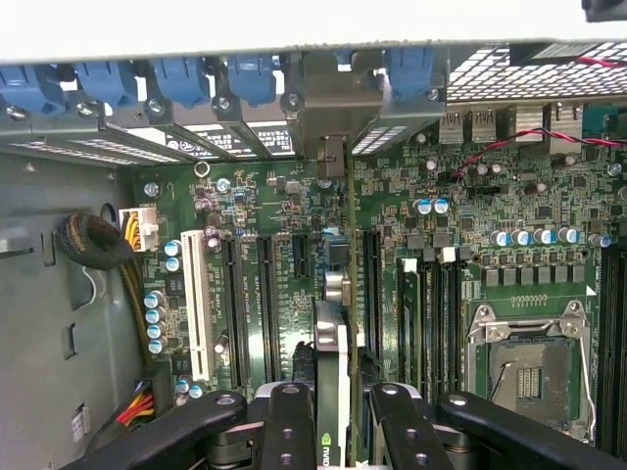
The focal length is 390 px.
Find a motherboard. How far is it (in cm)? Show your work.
Position in the image: (484, 266)
Edge pixels: (158, 245), (614, 288)
Size in the image = √((614 - 158)² + (288 - 245)²) = 458 px
Real size ≈ 27.3 cm
Distance = focal length · real size / size in the image = 390 · 27.3 / 458 = 23.2 cm
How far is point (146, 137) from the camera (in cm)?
13.9
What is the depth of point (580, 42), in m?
0.075
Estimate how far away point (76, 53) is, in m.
0.072
